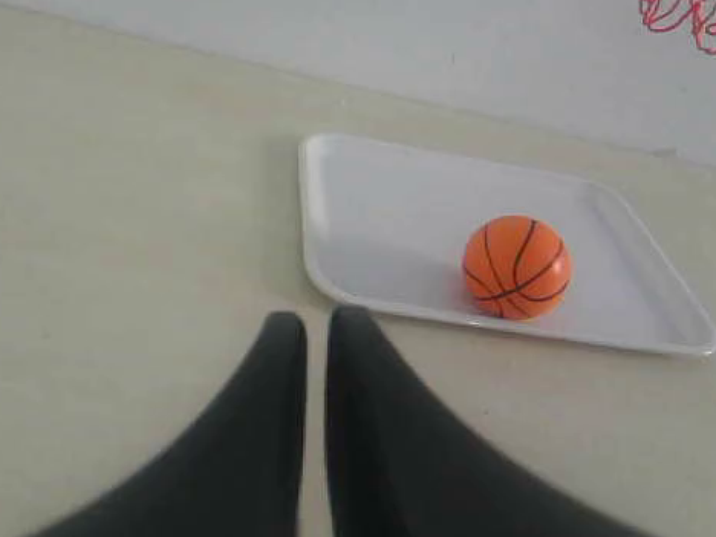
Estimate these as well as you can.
Please identify which of the white tray @ 389,208 and the surface at 23,196 is nearest the camera. Reply in plain English. That's the surface at 23,196.
Please identify which of the surface at 536,147 and the surface at 305,248 is nearest the camera. Reply in plain English. That's the surface at 305,248.
Please identify which of the surface at 551,72 and the orange ball @ 517,265 is nearest the camera. Reply in plain English. That's the orange ball @ 517,265.
